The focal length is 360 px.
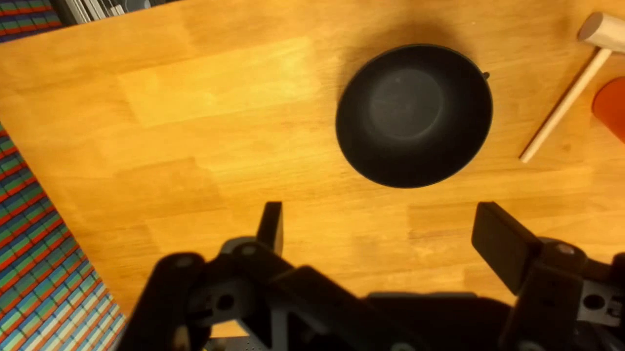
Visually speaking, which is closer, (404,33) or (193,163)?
(404,33)

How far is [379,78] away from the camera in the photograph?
44.9 centimetres

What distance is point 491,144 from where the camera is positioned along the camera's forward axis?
49.2 centimetres

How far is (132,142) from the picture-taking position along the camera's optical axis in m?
0.55

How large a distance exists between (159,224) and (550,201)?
24.61 inches

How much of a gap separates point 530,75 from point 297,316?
18.51 inches

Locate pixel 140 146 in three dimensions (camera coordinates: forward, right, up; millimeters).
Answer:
(549, -267, 48)

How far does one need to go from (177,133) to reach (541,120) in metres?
0.50

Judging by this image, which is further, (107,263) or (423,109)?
(107,263)

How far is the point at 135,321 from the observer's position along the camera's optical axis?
84 mm

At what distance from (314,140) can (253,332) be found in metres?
0.42

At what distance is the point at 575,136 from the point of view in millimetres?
476

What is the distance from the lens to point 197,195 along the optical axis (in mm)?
585

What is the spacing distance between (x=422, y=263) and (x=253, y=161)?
0.33m

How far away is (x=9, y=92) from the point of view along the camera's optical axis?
0.53 metres

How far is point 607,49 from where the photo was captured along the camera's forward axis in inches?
15.62

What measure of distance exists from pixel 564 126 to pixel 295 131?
35.9 centimetres

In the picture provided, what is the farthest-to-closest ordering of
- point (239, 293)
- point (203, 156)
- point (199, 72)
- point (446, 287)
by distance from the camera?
point (446, 287) > point (203, 156) > point (199, 72) > point (239, 293)

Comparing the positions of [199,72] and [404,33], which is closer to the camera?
[404,33]

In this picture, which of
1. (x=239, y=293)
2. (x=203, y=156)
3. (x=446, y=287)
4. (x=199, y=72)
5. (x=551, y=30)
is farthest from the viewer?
(x=446, y=287)

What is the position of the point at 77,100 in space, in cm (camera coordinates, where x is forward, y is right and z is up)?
(52.1, -34.5, 11.1)

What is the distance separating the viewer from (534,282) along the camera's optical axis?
92 millimetres

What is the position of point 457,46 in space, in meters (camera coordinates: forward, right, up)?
(0.431, 0.172, 0.158)
